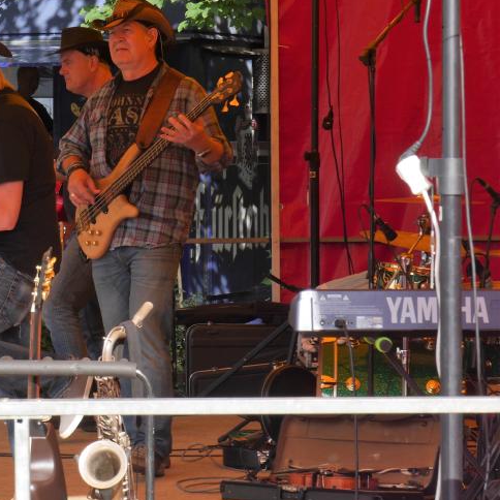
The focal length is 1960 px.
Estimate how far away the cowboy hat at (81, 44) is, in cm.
850.0
